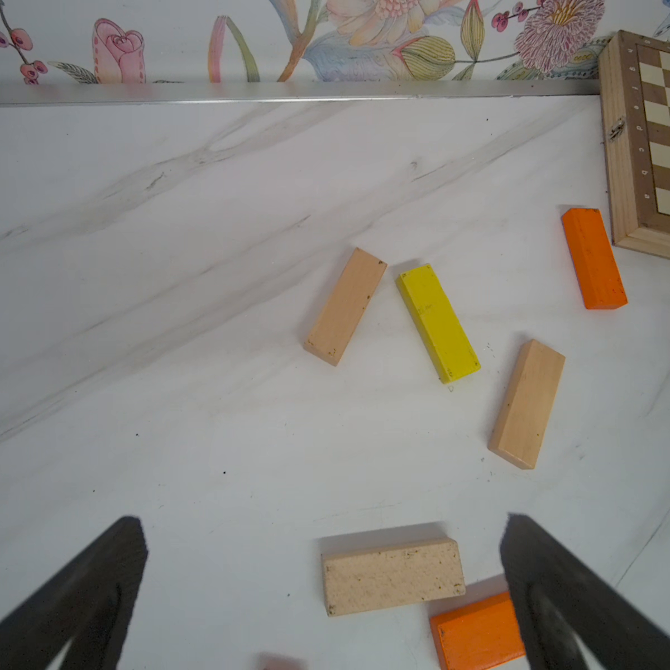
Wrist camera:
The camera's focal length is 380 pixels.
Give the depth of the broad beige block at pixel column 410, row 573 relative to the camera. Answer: roughly 9.3 in
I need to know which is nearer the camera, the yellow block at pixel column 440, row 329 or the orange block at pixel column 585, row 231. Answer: the yellow block
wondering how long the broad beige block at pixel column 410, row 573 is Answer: roughly 3.5 in
